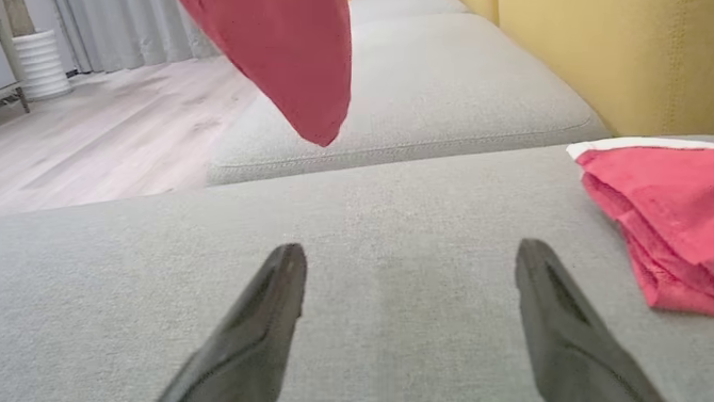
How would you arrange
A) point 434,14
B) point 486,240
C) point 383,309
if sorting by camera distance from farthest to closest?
point 434,14 > point 486,240 > point 383,309

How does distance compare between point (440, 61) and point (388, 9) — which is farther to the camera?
point (388, 9)

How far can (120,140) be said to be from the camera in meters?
2.17

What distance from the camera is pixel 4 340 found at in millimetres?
315

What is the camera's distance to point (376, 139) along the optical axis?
0.67 meters

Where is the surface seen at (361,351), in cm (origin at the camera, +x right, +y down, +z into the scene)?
(0.2, 7.4, 25.7)

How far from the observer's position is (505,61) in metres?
0.89

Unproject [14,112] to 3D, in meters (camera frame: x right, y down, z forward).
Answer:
(-1.864, -0.481, 3.013)

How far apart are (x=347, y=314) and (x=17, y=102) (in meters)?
3.53

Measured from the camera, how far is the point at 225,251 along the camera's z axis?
36.4 cm

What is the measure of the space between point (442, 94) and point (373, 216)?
1.312ft

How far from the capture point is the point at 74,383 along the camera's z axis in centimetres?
27.2

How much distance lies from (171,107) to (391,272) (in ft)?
8.02

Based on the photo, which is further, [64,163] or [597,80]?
[64,163]

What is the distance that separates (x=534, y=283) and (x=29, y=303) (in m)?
0.35

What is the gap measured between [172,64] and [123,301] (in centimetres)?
376.2

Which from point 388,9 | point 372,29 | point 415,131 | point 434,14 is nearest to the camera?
point 415,131

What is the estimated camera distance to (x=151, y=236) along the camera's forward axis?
0.41 meters

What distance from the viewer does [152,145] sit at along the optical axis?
2018 millimetres

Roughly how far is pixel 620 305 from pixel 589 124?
456 millimetres

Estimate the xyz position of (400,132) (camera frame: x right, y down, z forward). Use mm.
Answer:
(55, -87, 667)

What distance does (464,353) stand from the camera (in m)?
0.25

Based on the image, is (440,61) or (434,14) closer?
(440,61)
